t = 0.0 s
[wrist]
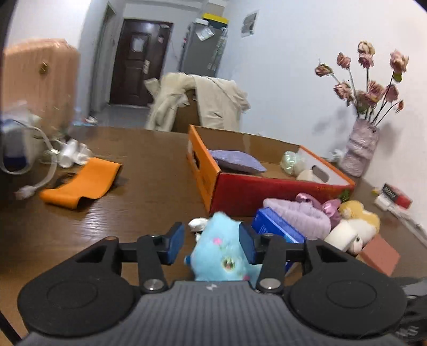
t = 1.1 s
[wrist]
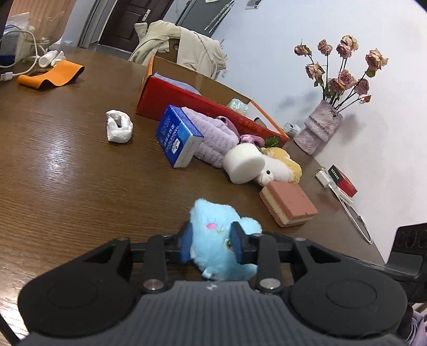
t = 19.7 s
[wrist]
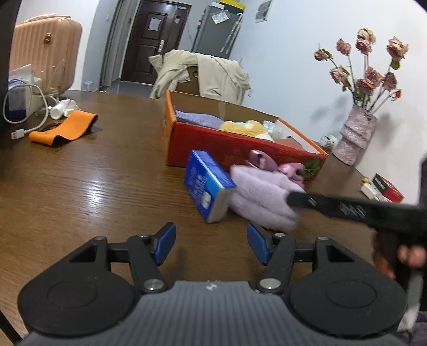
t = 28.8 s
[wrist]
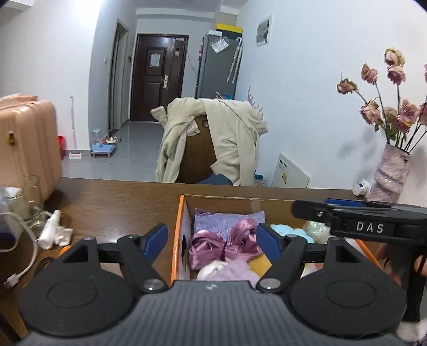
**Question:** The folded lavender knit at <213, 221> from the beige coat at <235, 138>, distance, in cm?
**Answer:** 71.0 cm.

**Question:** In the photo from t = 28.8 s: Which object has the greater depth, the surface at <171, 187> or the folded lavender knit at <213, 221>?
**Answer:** The surface at <171, 187>.

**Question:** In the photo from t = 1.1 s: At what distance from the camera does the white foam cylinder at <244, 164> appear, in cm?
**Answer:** 27.4 cm.

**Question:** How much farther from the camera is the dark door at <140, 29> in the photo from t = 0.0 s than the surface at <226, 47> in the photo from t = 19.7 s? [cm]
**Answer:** 74.4 cm.

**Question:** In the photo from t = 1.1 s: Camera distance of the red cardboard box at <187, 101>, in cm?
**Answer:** 30.2 cm.

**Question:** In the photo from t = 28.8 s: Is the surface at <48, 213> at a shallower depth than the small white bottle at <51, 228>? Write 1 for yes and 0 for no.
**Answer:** 0

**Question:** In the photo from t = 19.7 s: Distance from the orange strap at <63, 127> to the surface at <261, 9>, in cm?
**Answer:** 242.2 cm.

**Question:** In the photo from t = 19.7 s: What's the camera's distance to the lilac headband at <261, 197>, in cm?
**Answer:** 22.5 cm.

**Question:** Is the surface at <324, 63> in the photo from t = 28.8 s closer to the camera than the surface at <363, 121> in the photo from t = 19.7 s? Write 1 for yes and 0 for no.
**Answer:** 0

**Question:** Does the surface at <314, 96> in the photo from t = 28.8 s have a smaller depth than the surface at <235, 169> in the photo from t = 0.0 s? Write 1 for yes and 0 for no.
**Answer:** 0

